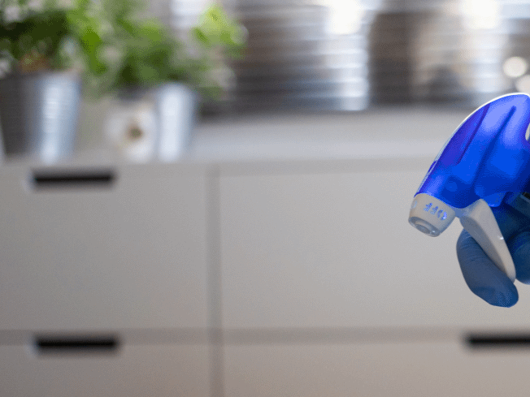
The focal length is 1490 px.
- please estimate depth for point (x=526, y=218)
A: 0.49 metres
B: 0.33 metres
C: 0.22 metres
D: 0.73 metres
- D
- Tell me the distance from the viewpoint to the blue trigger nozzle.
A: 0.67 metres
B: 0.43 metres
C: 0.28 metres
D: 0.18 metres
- A
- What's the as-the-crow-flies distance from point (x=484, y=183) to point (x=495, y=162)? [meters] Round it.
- 0.01 metres
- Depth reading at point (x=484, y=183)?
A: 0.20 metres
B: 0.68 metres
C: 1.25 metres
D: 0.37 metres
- B
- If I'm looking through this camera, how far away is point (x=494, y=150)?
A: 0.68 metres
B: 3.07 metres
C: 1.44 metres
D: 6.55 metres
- A
